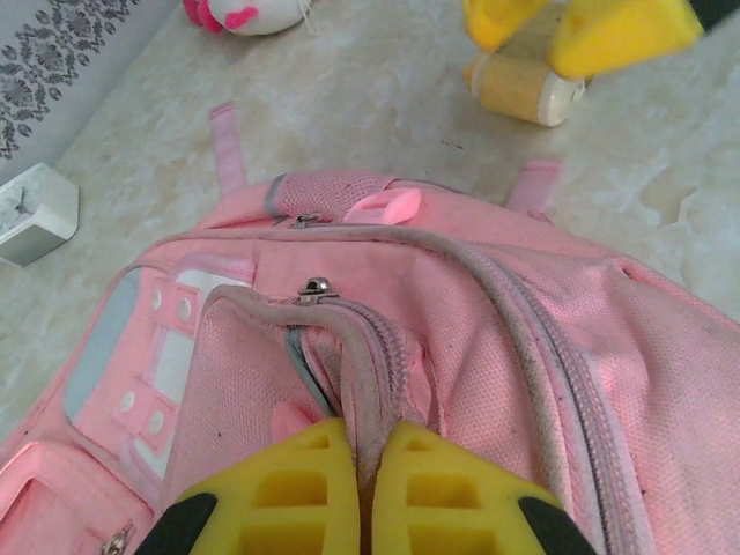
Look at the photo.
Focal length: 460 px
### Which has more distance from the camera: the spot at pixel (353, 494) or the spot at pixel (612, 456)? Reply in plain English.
I'd go with the spot at pixel (612, 456).

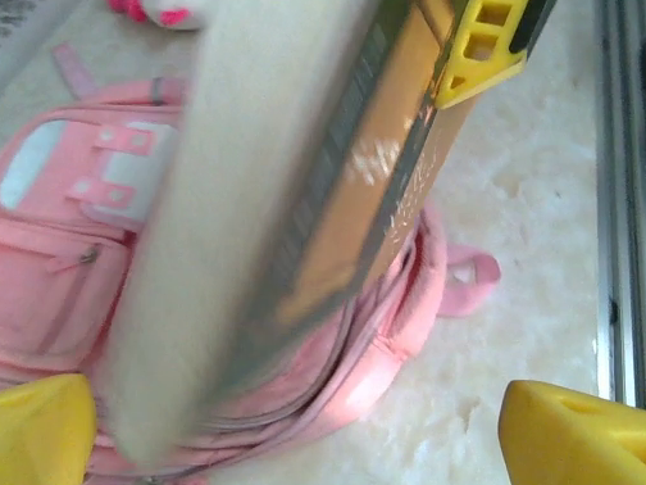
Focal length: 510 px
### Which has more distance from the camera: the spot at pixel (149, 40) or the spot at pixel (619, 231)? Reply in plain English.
I'd go with the spot at pixel (149, 40).

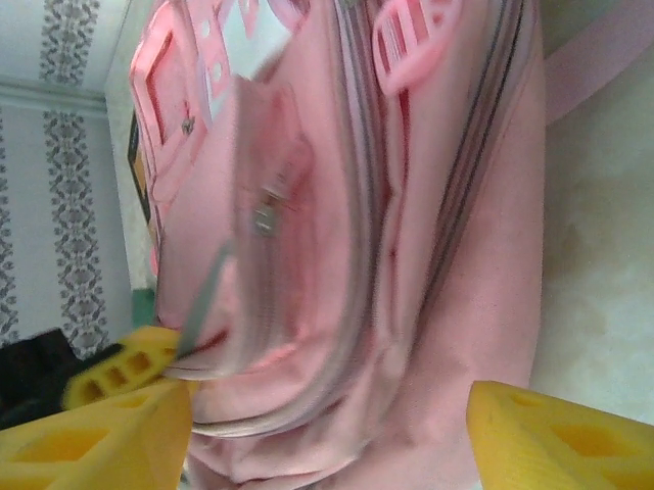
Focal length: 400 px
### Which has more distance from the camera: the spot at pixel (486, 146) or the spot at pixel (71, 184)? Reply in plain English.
I'd go with the spot at pixel (71, 184).

